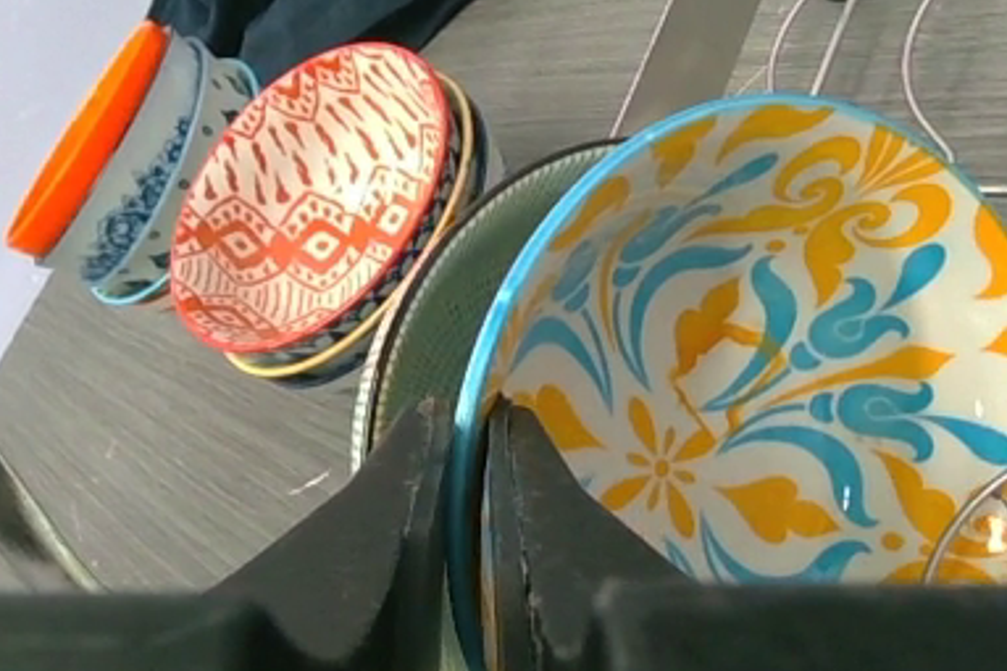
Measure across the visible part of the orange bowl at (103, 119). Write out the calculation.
Real size ~ 10.6 cm
Edge pixels: (22, 251), (159, 26)
Size in pixels = sqrt((159 - 22)**2 + (251 - 26)**2) = 263 px
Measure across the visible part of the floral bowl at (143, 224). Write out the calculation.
Real size ~ 11.4 cm
Edge pixels: (118, 303), (225, 60)
Size in pixels = sqrt((225 - 118)**2 + (303 - 60)**2) = 266 px
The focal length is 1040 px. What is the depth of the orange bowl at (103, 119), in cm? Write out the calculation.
Depth = focal length * real size / size in pixels = 1040 * 10.6 / 263 = 41.9 cm
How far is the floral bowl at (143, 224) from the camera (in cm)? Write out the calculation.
Depth = focal length * real size / size in pixels = 1040 * 11.4 / 266 = 44.6 cm
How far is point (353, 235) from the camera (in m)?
0.387
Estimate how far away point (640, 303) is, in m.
0.182
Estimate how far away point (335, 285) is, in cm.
37.8
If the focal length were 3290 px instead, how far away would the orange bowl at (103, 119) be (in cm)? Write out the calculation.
Depth = focal length * real size / size in pixels = 3290 * 10.6 / 263 = 132.6 cm
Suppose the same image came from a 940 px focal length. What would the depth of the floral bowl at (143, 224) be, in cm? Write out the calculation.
Depth = focal length * real size / size in pixels = 940 * 11.4 / 266 = 40.3 cm
